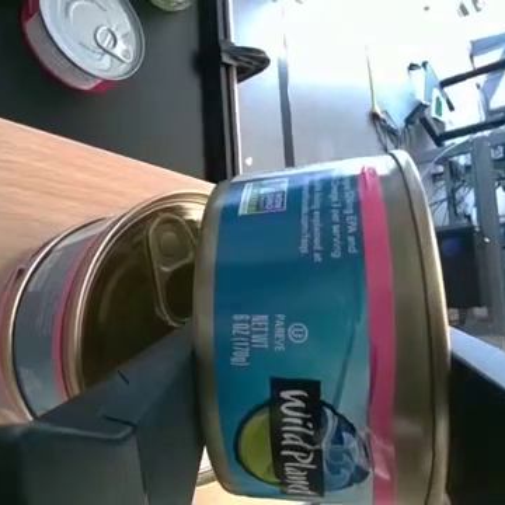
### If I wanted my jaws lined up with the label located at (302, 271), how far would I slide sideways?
0.5cm to the left

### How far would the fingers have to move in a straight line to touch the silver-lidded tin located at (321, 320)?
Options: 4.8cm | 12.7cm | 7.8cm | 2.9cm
2.9cm

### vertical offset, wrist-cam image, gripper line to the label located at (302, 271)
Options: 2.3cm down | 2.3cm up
2.3cm up

